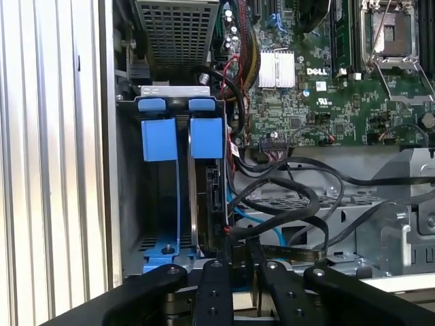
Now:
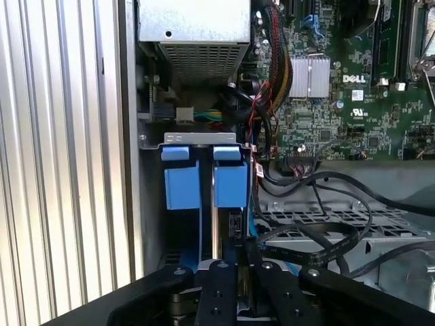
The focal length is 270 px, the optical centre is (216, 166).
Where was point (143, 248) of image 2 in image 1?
[119, 198]
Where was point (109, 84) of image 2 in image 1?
[85, 78]
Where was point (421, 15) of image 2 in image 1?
[368, 18]
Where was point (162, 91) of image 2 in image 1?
[139, 59]
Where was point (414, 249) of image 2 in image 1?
[384, 204]
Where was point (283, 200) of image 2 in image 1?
[260, 188]
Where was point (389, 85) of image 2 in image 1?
[347, 74]
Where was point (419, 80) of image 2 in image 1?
[372, 73]
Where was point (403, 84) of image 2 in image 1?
[359, 74]
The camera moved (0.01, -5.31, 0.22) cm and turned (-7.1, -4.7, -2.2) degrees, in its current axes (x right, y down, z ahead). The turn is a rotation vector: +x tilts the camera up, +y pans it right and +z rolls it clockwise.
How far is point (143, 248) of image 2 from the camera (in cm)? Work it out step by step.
Match in image 1: (119, 198)
Lens distortion: small
Corrected for the turn = (119, 198) rotated by (7.1, 4.7, 2.2) degrees = (143, 161)
Parallax in y = 161 - 248 = -87 px
Pixels from centre = 161 - 166 = -5 px
Depth = (focal length · move down - pixels from centre · move ahead) / parallax = (270 · (-5.31) - (-5) · 0.22) / (-87) = (-1433.7 - (-1.1)) / (-87) = -1432.6 / (-87) = 16.5 cm
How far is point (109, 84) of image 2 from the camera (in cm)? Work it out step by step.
Match in image 1: (85, 78)
Lens distortion: small
Corrected for the turn = (85, 78) rotated by (7.1, 4.7, 2.2) degrees = (110, 38)
Parallax in y = 38 - 84 = -46 px
Pixels from centre = 38 - 166 = -128 px
Depth = (focal length · move down - pixels from centre · move ahead) / parallax = (270 · (-5.31) - (-128) · 0.22) / (-46) = (-1433.7 - (-28.16)) / (-46) = -1405.54 / (-46) = 30.6 cm
